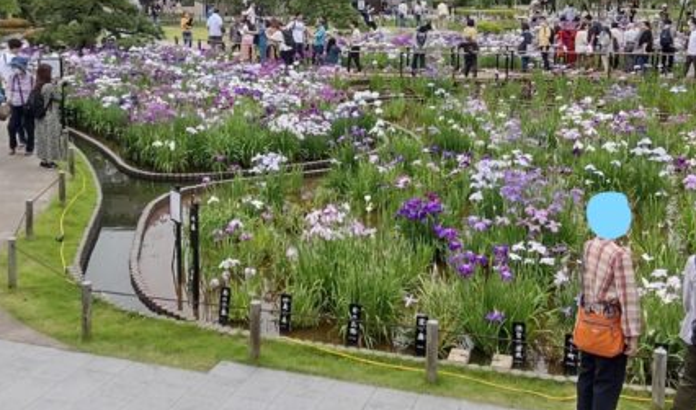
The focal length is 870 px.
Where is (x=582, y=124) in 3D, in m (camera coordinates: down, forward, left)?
(-1.22, 13.41, -3.41)

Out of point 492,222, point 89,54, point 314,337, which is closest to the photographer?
point 314,337

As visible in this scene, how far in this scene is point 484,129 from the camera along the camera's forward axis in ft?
45.0

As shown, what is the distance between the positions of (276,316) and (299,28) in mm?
14877

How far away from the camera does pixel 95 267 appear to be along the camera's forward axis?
9957 mm

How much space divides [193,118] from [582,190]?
657 centimetres

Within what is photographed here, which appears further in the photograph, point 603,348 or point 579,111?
point 579,111

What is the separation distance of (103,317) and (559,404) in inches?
156

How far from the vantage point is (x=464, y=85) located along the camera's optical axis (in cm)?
2021

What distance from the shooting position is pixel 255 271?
8.98 meters

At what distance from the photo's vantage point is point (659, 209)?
11.0 m

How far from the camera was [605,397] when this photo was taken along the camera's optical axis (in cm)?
577

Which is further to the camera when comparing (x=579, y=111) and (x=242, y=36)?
(x=242, y=36)

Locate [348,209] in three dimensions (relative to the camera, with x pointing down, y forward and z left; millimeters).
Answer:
(42, 10292, 20)

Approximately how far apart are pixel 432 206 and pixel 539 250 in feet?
4.27

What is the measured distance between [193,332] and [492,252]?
3043mm

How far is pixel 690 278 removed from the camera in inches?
224

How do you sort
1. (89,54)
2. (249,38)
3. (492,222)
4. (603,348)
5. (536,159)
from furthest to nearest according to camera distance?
(249,38), (89,54), (536,159), (492,222), (603,348)

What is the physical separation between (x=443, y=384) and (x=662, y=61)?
19.2 meters

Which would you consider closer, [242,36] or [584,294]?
[584,294]

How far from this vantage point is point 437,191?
11.0 m

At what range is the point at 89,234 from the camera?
10.5 m

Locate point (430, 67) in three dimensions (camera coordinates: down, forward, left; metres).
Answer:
(-3.63, 23.09, -2.10)
